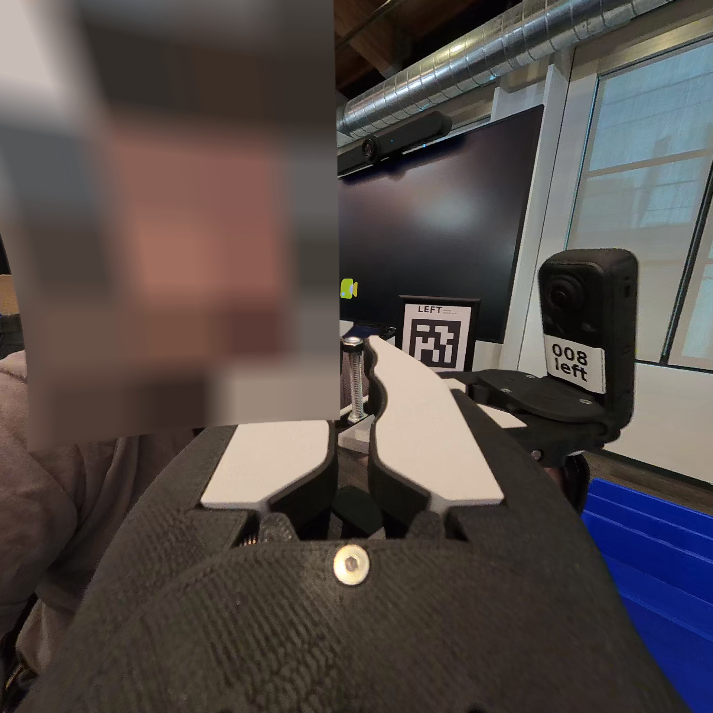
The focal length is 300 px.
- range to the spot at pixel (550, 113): 215.1 centimetres
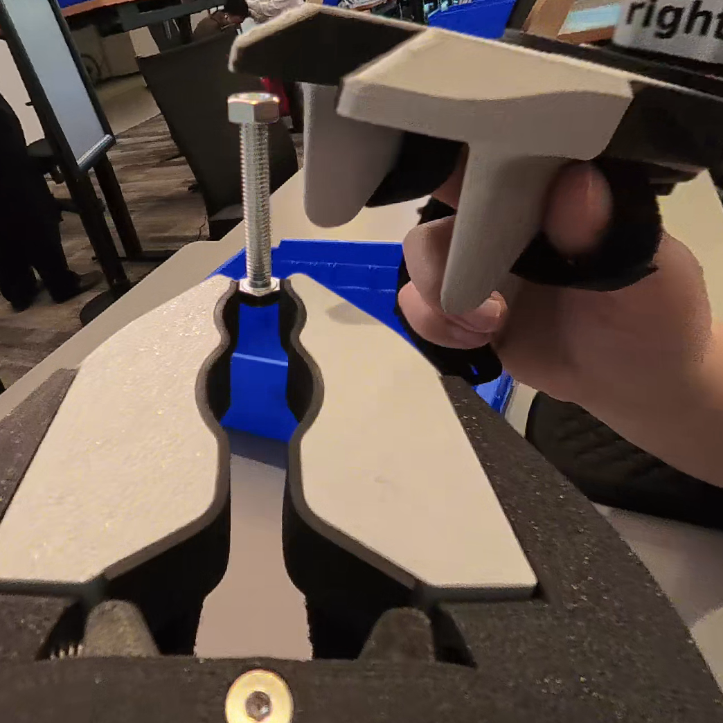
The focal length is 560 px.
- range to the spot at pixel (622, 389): 24.6 centimetres
